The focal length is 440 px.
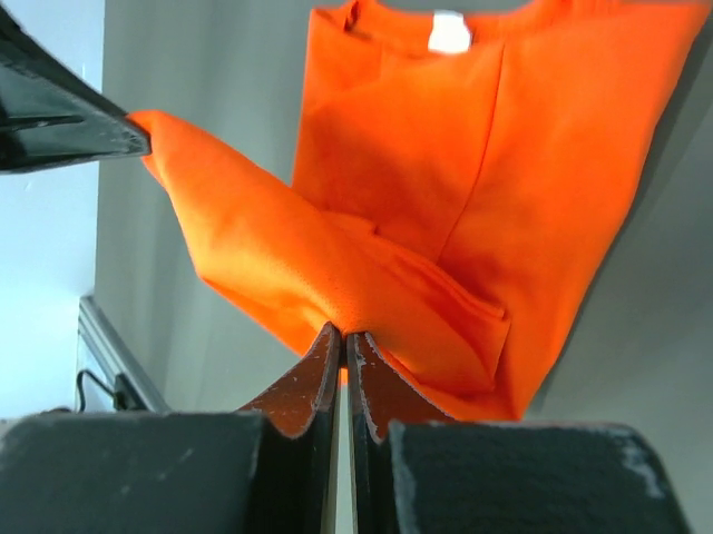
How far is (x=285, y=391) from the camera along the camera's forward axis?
8.7 cm

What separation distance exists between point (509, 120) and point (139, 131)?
200 millimetres

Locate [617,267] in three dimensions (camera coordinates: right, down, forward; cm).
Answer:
(12.1, -0.1, 20.0)

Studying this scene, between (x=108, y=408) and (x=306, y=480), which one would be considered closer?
(x=306, y=480)

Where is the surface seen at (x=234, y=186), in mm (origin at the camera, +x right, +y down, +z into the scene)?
(-53, -37, 189)

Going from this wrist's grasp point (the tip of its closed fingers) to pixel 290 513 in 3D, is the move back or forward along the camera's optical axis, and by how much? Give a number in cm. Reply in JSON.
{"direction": "back", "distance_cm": 10.2}

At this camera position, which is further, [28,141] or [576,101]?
[28,141]

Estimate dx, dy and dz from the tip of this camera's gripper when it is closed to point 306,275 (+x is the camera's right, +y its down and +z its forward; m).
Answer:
(-0.013, -0.019, 0.001)

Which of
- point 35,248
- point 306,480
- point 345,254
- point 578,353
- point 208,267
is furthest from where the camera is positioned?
point 35,248

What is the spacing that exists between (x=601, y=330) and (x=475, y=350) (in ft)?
0.197

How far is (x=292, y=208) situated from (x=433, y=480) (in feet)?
0.507

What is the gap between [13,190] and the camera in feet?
2.143

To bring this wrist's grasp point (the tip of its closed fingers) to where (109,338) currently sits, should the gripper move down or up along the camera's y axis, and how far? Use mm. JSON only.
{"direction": "down", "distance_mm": 90}

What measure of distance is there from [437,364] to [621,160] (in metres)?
0.117

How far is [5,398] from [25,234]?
1.090 ft

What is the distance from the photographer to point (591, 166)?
0.627 ft

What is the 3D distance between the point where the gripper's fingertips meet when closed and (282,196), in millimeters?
67

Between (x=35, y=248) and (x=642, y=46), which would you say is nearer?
(x=642, y=46)

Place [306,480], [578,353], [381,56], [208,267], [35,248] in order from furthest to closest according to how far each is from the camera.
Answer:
1. [35,248]
2. [381,56]
3. [578,353]
4. [208,267]
5. [306,480]

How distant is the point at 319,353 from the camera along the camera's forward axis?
0.362ft

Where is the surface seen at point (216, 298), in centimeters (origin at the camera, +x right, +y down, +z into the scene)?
(-14.5, 2.9, 45.3)

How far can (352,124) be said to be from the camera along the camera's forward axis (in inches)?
11.13

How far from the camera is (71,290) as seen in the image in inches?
30.99

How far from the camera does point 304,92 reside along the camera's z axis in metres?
0.312

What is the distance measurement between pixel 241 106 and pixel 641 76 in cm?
31.0

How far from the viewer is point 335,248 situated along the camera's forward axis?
6.33 inches

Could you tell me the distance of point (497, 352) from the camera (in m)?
0.219
